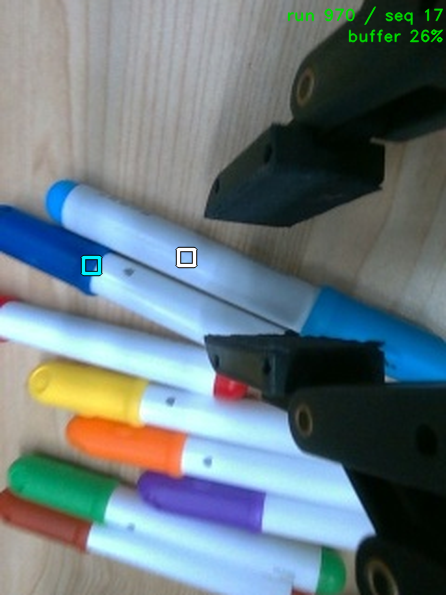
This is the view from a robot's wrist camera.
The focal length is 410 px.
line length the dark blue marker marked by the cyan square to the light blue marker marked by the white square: 3.1 cm
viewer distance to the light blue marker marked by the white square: 12.0 cm
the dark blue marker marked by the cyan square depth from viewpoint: 12.7 cm
